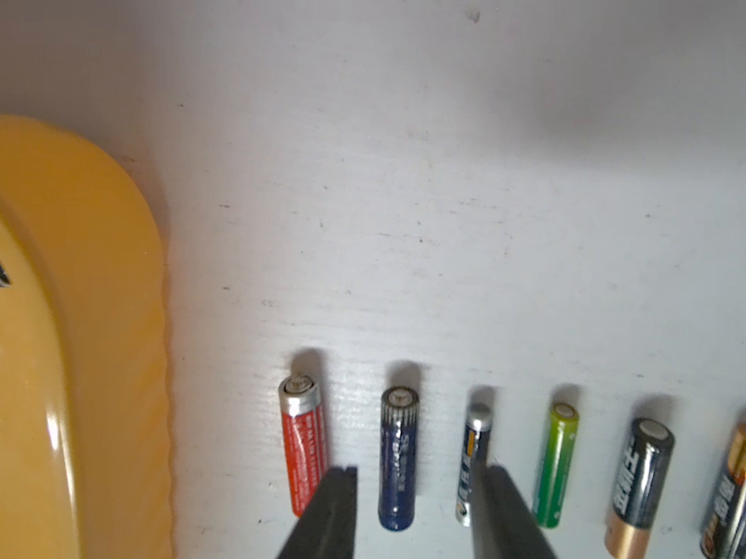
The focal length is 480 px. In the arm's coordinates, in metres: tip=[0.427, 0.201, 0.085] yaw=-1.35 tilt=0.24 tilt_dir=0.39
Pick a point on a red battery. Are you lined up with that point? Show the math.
Red battery: pixel (301, 397)
Spot straight below the gripper: (417, 326)
Gap right in the image ≈ -0.038 m
Gap up in the image ≈ -0.019 m
Image right, in the arm's axes = (cos(yaw), sin(yaw)) = (cos(-1.35), sin(-1.35)) = (0.219, -0.976)
Image up, in the arm's axes = (-sin(yaw), cos(yaw)) = (0.976, 0.219)
Move = gap right × image right + gap up × image up = -0.038 × (0.219, -0.976) + (-0.019) × (0.976, 0.219) = (-0.027, 0.033) m
New position = tip + move = (0.427, 0.201) + (-0.027, 0.033) = (0.400, 0.234) m
Distance to move = √((-0.027)² + 0.033²) = 0.043 m
Lined up (within 0.02 m)? 0.043 ≥ 0.02, so no
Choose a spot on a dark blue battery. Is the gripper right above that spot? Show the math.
Dark blue battery: pixel (400, 397)
Spot straight below the gripper: (417, 326)
Gap right in the image ≈ -0.005 m
Gap up in the image ≈ -0.021 m
Image right, in the arm's axes = (cos(yaw), sin(yaw)) = (cos(-1.35), sin(-1.35)) = (0.219, -0.976)
Image up, in the arm's axes = (-sin(yaw), cos(yaw)) = (0.976, 0.219)
Move = gap right × image right + gap up × image up = -0.005 × (0.219, -0.976) + (-0.021) × (0.976, 0.219) = (-0.022, 0.000) m
New position = tip + move = (0.427, 0.201) + (-0.022, 0.000) = (0.405, 0.201) m
Distance to move = √((-0.022)² + 0.000²) = 0.022 m
Lined up (within 0.02 m)? 0.022 ≥ 0.02, so no
